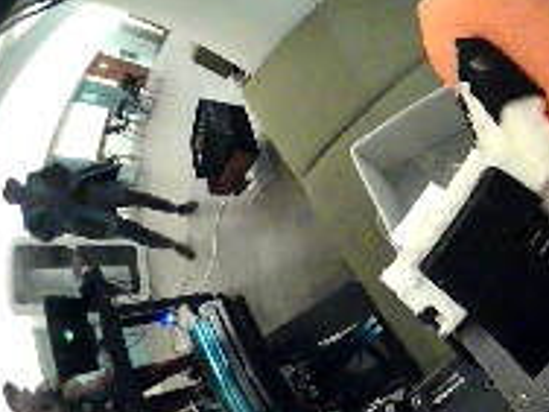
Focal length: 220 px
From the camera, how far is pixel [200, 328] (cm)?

40.2 cm

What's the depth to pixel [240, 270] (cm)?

155.5 cm

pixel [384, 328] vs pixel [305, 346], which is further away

Pixel [305, 346]

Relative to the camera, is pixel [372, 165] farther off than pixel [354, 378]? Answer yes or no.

No

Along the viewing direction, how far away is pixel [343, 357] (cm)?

32.1 cm

